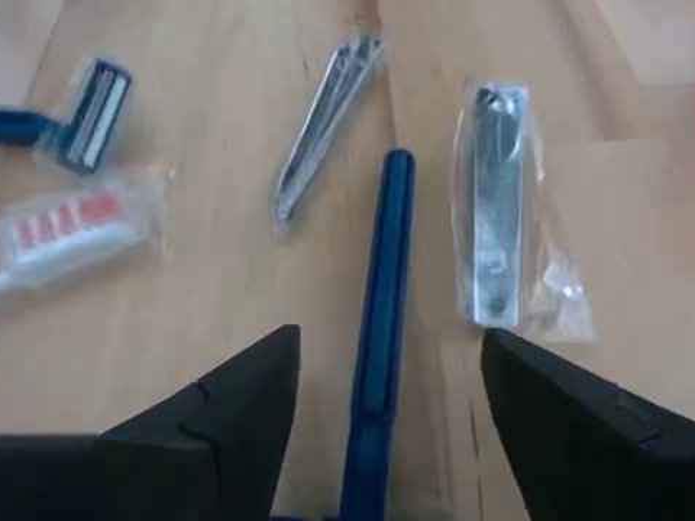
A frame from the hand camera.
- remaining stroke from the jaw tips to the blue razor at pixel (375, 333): 0.7 cm
